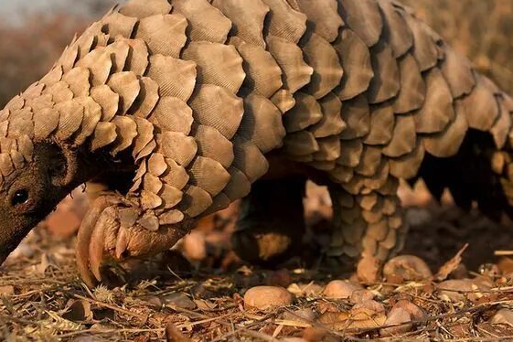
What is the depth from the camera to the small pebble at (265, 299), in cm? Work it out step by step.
Edge pixels: (243, 298), (293, 298)
Physical size parallel to the image plane ≈ 2.7 cm
Size in the image = 293 - 243 = 50 px
Focal length ≈ 1100 px
Distance from the camera = focal length × physical size / size in the image = 1100 × 2.7 / 50 = 59.4 cm
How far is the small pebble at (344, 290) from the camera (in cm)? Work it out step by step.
Edge pixels: (323, 289), (359, 290)
Physical size parallel to the image plane ≈ 2.0 cm
Size in the image = √((359 - 323)² + (290 - 289)²) = 36 px
Distance from the camera = focal length × physical size / size in the image = 1100 × 2.0 / 36 = 61.1 cm
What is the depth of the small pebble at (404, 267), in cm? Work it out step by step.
Edge pixels: (383, 274), (430, 269)
Physical size parallel to the image plane ≈ 2.9 cm
Size in the image = √((430 - 383)² + (274 - 269)²) = 47 px
Distance from the camera = focal length × physical size / size in the image = 1100 × 2.9 / 47 = 67.9 cm
